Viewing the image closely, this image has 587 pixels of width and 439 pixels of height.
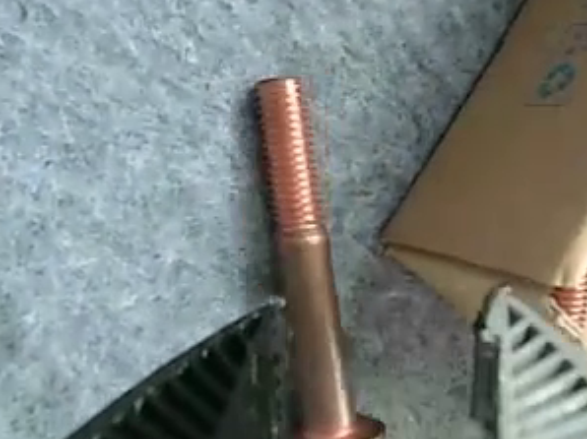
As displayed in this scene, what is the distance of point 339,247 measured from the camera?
0.17m

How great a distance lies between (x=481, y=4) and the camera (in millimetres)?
187

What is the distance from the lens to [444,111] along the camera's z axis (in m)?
0.18

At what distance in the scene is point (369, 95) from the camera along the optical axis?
17.6 centimetres

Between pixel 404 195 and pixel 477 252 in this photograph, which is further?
pixel 404 195

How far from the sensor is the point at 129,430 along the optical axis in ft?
0.34

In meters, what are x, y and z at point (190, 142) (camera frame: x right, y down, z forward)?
(-0.019, -0.014, 0.159)

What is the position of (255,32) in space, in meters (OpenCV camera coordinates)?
(-0.007, -0.035, 0.164)

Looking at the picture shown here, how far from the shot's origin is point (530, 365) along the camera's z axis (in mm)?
112

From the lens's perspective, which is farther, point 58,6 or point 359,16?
point 359,16

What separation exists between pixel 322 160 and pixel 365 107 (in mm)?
14

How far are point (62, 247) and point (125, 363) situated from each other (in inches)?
0.93

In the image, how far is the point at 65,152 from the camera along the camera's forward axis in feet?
0.49

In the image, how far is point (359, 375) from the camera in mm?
179

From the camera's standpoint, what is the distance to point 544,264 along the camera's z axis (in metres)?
0.14

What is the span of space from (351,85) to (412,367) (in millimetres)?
60

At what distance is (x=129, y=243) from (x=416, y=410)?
72 mm

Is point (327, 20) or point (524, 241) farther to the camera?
point (327, 20)

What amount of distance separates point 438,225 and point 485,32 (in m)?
0.05

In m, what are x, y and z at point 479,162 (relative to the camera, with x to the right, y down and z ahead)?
(0.034, -0.011, 0.164)
